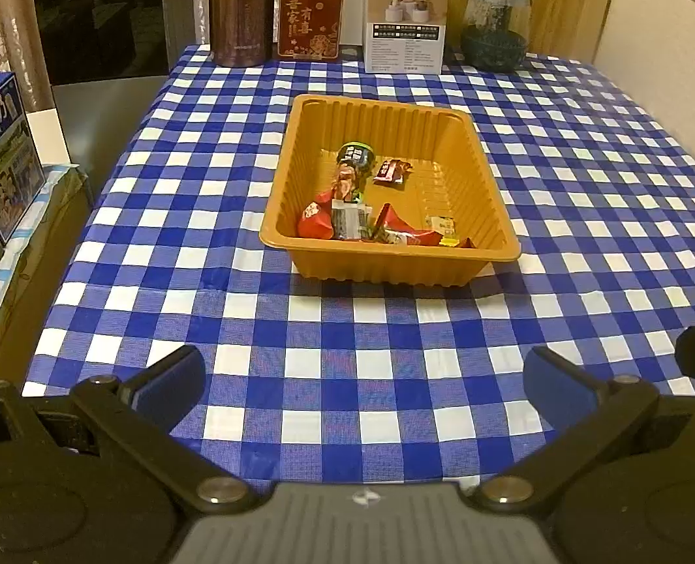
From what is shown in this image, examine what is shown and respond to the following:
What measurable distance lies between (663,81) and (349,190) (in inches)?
25.99

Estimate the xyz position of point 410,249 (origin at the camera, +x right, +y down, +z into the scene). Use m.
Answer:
(0.050, -0.026, 0.384)

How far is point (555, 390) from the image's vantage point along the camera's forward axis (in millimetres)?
117

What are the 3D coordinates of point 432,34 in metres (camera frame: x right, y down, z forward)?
(0.142, -0.411, 0.726)

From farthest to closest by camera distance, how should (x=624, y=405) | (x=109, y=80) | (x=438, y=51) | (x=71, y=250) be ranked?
(x=71, y=250) > (x=109, y=80) > (x=438, y=51) > (x=624, y=405)

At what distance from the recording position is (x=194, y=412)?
0.34m

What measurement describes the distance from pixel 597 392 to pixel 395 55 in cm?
77.5

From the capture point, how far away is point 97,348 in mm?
365

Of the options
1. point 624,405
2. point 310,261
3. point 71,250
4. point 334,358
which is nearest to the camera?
point 624,405

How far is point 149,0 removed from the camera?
813mm

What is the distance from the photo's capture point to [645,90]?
755mm

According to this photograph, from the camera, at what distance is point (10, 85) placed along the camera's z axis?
2.483 ft

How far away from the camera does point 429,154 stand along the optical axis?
0.59 m

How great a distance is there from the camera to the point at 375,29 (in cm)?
72.0

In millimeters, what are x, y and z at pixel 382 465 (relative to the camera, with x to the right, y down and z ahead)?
(23, 128, 319)

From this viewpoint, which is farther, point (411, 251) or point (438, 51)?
point (438, 51)

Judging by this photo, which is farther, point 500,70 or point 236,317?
point 500,70

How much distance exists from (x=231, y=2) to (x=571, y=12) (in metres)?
0.69

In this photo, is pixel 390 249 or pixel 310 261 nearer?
pixel 390 249

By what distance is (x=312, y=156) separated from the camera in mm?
564

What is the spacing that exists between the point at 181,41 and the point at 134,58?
14.1 centimetres

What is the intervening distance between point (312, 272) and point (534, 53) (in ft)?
2.59

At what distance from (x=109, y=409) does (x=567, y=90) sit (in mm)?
920
